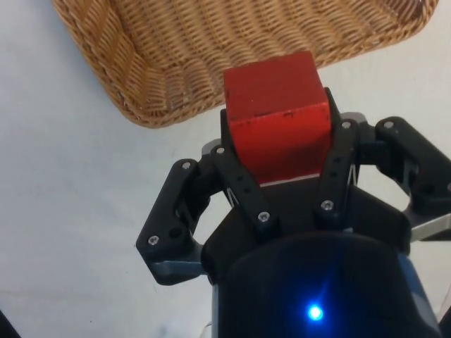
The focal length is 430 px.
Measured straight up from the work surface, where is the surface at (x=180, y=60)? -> 0.016 meters.
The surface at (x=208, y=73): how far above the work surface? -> 0.036 meters.
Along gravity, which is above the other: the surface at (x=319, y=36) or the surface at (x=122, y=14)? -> The surface at (x=319, y=36).
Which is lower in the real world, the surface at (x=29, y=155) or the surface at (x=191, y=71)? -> The surface at (x=29, y=155).
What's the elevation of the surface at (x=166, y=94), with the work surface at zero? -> 0.042 meters.
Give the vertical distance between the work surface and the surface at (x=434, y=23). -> 0.000 meters.
